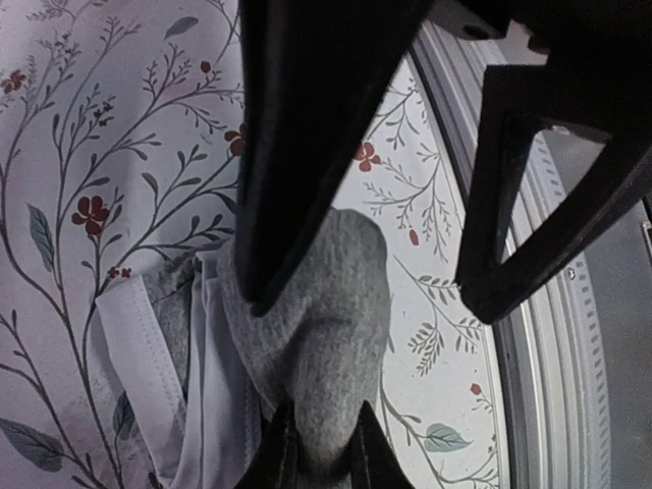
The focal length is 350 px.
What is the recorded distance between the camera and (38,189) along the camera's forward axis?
104 millimetres

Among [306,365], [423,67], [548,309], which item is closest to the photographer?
[306,365]

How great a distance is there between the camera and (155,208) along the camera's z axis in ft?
0.405

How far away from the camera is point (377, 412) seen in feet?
0.439

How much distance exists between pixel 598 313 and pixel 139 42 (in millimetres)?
395

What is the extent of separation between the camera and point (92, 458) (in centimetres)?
8.5

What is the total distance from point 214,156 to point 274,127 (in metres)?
0.118

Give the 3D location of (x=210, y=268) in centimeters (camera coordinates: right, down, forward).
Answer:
(-4.0, 1.0, 11.8)

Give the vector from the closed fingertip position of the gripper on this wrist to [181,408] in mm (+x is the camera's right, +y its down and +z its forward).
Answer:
(-47, 4, 5)

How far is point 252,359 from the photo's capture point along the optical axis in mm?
87

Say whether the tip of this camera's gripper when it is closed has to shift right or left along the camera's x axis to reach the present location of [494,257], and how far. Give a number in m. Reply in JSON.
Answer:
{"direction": "right", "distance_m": 0.045}

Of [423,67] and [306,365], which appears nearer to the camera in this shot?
[306,365]

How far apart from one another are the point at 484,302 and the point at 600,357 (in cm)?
26.2

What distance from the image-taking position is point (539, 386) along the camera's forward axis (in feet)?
0.594

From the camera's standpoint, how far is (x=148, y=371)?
9.9cm

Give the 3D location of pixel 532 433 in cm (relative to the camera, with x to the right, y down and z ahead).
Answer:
(13.6, 12.6, 17.4)

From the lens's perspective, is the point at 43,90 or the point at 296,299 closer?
the point at 296,299

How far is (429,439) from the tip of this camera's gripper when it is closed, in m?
0.079

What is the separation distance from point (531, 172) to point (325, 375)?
259 mm

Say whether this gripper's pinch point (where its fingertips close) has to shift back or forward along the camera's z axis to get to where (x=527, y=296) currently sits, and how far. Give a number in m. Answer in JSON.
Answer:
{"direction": "back", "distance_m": 0.022}

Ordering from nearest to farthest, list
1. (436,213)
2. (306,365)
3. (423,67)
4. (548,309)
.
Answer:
(306,365)
(436,213)
(548,309)
(423,67)

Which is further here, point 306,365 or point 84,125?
point 84,125

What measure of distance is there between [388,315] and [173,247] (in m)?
0.083

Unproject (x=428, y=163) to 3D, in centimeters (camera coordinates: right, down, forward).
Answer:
(6.2, -4.5, 19.6)

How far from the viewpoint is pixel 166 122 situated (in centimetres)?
13.6

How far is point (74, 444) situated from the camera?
0.275ft

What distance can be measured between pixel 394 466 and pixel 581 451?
25.3cm
